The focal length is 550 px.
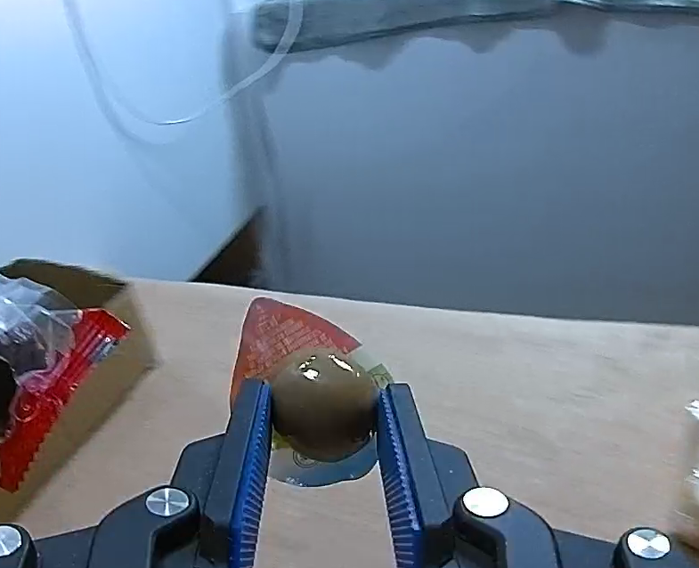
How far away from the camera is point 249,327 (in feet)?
0.445

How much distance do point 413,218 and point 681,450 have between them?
1.959 ft

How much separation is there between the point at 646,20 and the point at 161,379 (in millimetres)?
668

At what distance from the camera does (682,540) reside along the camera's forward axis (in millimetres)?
208

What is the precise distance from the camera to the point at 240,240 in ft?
2.972

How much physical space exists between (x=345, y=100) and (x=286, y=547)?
2.088 ft

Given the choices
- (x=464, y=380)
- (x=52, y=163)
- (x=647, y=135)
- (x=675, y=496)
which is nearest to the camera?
(x=675, y=496)

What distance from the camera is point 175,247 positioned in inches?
27.14

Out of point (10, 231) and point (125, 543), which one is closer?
point (125, 543)

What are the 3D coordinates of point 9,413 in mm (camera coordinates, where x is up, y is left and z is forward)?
(-33, 83, 114)

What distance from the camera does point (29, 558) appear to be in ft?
0.209

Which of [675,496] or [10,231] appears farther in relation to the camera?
[10,231]

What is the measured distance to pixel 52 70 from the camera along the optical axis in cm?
45.4

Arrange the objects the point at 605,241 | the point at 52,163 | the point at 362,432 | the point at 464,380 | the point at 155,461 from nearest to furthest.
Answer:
1. the point at 362,432
2. the point at 155,461
3. the point at 464,380
4. the point at 52,163
5. the point at 605,241

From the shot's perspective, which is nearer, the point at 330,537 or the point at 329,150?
the point at 330,537

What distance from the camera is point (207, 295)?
43.7 centimetres

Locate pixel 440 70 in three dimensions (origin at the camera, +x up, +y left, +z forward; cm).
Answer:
(28.1, -12.3, 68.5)

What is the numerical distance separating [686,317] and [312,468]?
81.7 centimetres

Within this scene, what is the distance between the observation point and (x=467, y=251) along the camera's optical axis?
0.809 meters

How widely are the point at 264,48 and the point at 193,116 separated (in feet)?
0.482

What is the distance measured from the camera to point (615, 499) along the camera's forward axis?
0.239m

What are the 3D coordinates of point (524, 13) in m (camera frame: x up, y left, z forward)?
(0.336, -0.225, 0.607)
